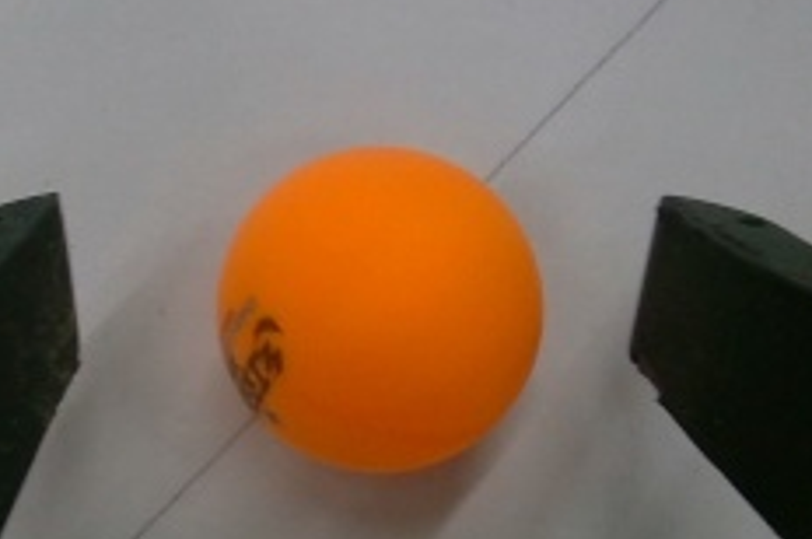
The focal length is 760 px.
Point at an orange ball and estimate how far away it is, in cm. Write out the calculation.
Location: (383, 313)
Opposite edges: (266, 196), (491, 421)
Size in pixels = sqrt((491 - 266)**2 + (421 - 196)**2) = 318 px
Real size ~ 3.5 cm
Distance from the camera = focal length * real size / size in pixels = 760 * 3.5 / 318 = 8.4 cm
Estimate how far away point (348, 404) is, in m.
0.078
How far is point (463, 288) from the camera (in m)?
0.078
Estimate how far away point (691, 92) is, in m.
0.129
